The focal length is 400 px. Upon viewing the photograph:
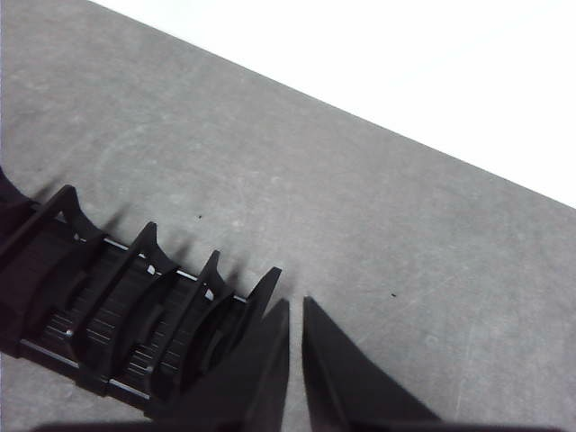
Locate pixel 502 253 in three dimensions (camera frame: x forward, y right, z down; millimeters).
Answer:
(537, 273, 51)

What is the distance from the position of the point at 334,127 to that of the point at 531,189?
0.330m

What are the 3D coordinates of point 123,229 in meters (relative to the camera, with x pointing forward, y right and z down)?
(0.395, -0.166, 0.015)

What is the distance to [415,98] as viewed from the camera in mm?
585

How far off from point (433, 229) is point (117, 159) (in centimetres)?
38.9

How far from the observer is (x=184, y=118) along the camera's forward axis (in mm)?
514

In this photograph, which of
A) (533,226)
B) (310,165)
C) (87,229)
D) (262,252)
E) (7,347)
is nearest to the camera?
(7,347)

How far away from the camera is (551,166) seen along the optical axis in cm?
60.2

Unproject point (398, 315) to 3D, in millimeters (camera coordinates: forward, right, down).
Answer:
(429, 109, 106)

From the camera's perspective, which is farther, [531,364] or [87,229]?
[531,364]

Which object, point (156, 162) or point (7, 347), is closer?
point (7, 347)

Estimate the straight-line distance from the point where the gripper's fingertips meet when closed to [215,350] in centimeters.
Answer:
24.2

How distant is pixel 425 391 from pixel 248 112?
1.316 ft

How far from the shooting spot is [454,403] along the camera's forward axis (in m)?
0.387

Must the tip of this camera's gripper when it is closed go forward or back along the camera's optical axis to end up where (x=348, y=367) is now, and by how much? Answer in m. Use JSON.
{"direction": "back", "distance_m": 0.041}

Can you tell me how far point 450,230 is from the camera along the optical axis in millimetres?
534

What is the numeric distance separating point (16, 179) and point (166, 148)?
0.150m

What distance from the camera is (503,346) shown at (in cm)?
44.5

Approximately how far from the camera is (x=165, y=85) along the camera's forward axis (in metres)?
0.543

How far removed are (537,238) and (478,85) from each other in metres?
0.232

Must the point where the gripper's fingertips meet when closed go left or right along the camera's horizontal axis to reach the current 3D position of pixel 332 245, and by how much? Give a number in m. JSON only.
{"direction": "right", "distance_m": 0.041}

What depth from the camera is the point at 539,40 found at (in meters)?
0.485

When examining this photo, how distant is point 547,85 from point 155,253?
514 mm

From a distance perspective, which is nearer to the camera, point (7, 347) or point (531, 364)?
point (7, 347)

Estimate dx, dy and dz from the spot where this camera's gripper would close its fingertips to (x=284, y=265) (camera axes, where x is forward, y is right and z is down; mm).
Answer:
(302, -12, 23)

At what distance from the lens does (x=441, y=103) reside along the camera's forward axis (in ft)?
1.898

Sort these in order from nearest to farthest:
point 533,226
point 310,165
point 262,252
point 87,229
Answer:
point 87,229 < point 262,252 < point 310,165 < point 533,226
